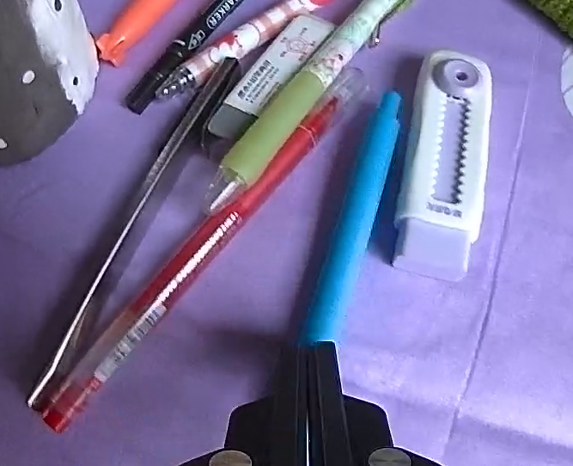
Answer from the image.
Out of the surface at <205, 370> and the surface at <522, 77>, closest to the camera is the surface at <205, 370>.
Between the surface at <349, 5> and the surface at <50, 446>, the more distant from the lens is the surface at <349, 5>.
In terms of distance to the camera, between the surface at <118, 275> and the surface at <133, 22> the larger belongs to the surface at <133, 22>.
